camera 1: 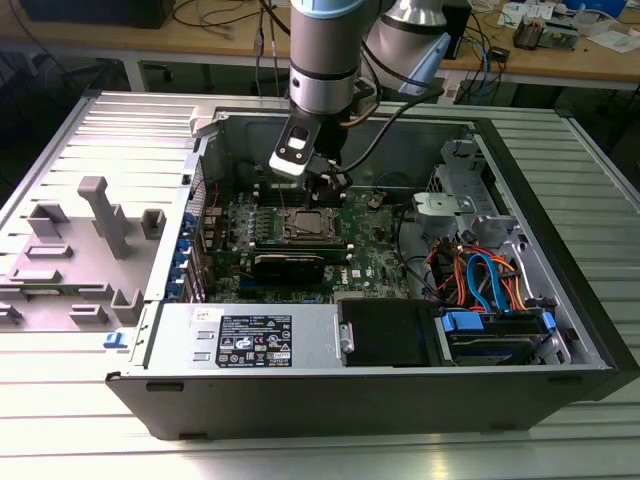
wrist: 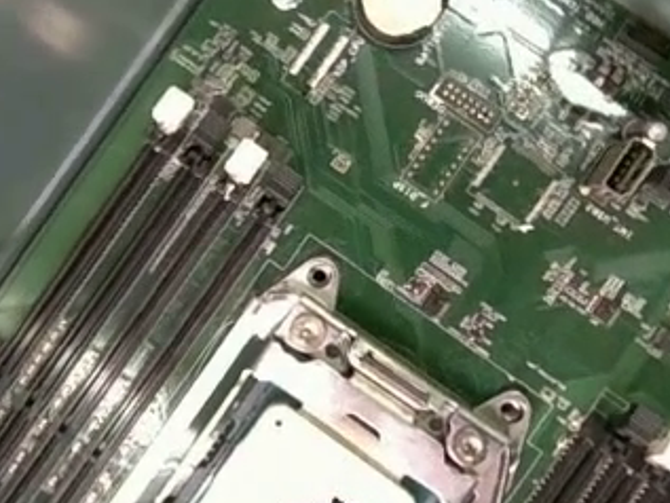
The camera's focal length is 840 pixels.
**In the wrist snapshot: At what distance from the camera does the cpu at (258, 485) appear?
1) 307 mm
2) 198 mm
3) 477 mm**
2

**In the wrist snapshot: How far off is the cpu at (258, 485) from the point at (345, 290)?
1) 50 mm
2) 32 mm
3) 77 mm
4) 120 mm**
1

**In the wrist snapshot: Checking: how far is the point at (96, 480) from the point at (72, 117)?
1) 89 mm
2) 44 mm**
1

